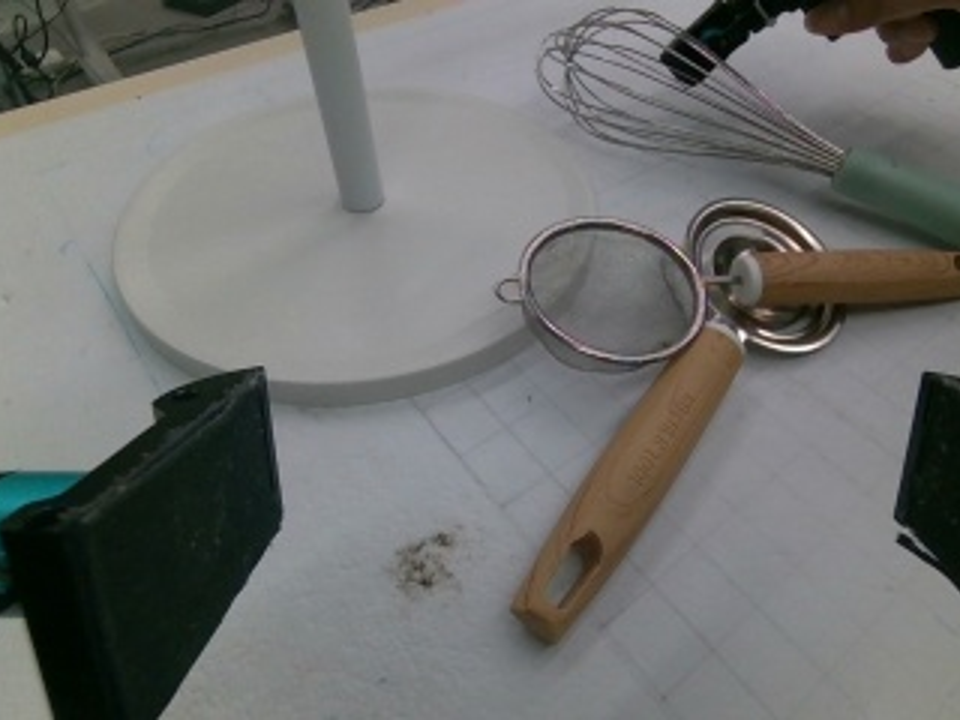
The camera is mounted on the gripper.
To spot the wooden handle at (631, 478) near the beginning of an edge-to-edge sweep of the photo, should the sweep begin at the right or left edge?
Right.
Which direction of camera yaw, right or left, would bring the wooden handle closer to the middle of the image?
Right.
